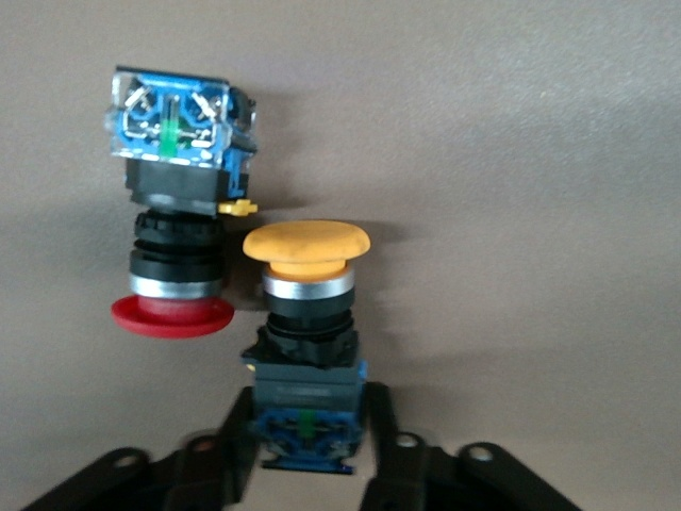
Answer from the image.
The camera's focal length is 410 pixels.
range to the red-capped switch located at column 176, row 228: 12.2cm
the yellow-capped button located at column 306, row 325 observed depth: 12.3cm
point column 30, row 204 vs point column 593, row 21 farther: point column 30, row 204
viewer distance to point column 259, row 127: 14.4cm
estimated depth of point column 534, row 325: 14.7cm
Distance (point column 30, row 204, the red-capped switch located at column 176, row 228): 8.2cm
